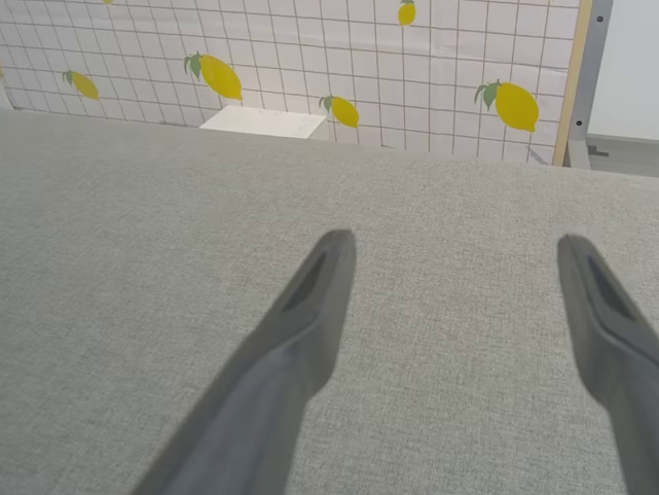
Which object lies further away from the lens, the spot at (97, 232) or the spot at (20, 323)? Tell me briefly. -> That's the spot at (97, 232).
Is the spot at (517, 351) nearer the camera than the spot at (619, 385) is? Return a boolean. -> False
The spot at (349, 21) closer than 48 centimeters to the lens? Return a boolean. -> False
